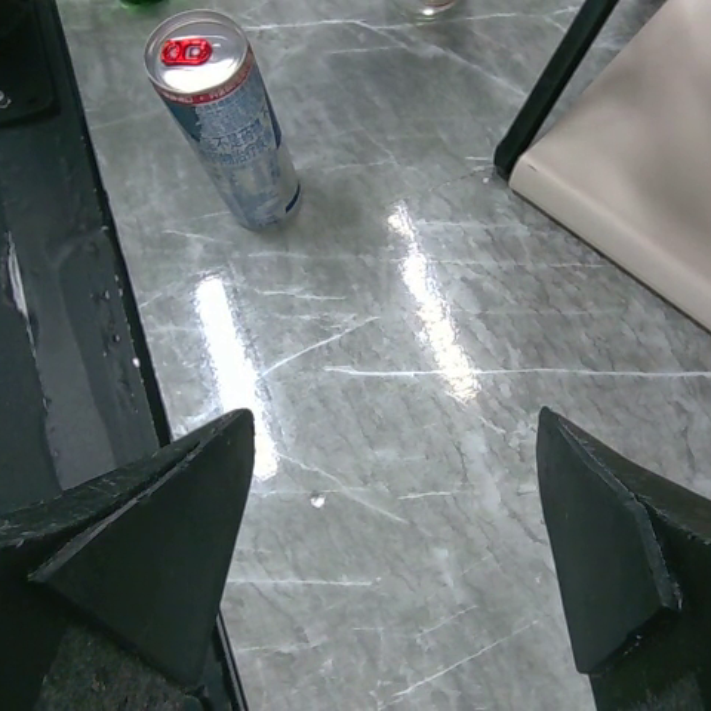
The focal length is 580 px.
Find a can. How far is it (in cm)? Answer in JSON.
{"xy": [205, 77], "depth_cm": 28.1}
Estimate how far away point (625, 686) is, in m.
0.087
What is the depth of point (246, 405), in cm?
36.8
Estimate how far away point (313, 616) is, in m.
0.332
